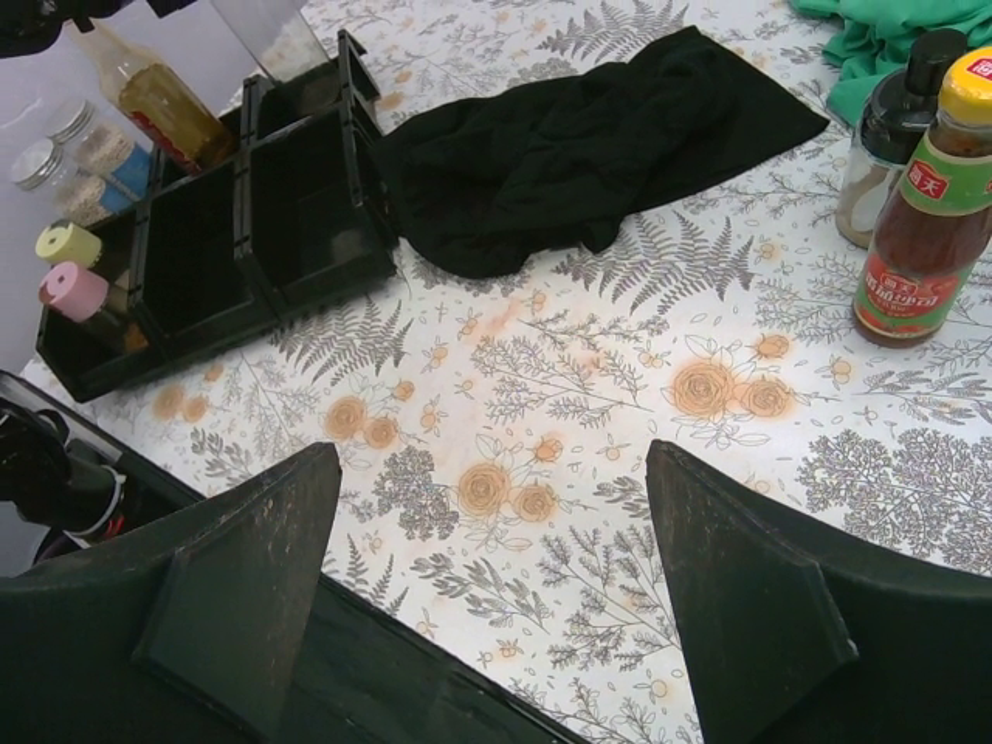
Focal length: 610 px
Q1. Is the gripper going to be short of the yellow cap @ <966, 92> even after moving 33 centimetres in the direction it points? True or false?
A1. false

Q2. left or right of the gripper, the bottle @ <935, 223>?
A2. right

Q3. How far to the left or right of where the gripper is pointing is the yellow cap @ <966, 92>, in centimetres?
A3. right 19.1 centimetres

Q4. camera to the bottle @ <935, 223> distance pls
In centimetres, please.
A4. 29.4 centimetres

